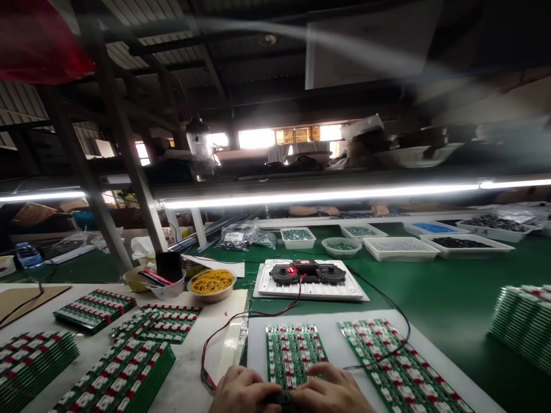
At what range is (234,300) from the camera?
0.496 meters

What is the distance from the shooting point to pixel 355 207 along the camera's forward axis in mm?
1495

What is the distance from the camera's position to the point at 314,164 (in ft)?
1.760

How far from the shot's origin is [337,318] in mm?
425

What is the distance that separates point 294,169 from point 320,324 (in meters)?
0.497

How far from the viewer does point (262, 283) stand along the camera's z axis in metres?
0.556

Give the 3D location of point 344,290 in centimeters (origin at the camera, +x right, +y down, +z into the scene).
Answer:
(18.8, 31.3, 52.1)

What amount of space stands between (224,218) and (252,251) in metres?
0.387

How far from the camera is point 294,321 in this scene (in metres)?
0.415

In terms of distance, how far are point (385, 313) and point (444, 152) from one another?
0.517 meters

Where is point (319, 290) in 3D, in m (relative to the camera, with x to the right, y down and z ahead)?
(0.124, 0.318, 0.524)

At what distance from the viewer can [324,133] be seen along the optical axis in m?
7.825

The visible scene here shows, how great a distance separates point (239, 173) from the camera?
52.5cm

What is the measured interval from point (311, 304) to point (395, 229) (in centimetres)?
73.1

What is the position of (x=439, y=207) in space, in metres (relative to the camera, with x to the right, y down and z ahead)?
(1.180, 0.013, 1.473)

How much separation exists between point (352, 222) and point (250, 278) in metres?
0.712

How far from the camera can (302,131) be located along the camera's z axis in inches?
307.71

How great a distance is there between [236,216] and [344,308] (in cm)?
79.9
